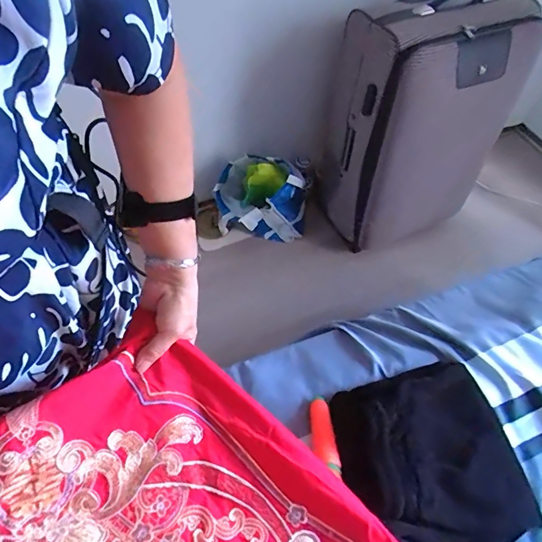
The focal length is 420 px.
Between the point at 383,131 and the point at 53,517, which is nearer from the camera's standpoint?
the point at 53,517

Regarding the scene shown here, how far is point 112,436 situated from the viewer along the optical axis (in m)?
0.443

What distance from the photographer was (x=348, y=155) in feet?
4.106

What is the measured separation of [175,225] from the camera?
1.437 feet

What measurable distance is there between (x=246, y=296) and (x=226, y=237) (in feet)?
0.729

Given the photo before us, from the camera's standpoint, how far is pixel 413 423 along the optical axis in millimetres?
614

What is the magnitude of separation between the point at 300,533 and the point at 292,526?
1.1 cm

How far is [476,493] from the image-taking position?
0.582 metres

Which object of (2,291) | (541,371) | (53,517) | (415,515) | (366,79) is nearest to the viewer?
(2,291)

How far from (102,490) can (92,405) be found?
0.277 ft

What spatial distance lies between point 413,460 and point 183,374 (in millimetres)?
328

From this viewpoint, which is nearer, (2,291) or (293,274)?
(2,291)

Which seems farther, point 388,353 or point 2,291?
point 388,353

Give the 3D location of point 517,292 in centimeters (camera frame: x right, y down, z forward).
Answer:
(49.5, 4.2, 86.8)

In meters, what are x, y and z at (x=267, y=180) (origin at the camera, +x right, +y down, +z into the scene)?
(-0.013, -0.281, 1.290)

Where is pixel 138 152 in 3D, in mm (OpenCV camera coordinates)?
(-124, -111, 388)

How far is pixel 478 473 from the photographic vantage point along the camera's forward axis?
59.8 cm

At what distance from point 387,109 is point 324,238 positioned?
606 millimetres

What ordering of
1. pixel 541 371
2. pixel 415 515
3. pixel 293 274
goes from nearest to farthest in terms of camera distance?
pixel 415 515 < pixel 541 371 < pixel 293 274

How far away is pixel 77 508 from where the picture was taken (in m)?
0.422

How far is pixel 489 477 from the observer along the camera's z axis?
0.602 m

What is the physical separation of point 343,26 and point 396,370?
2.693 ft

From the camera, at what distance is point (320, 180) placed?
150.5cm
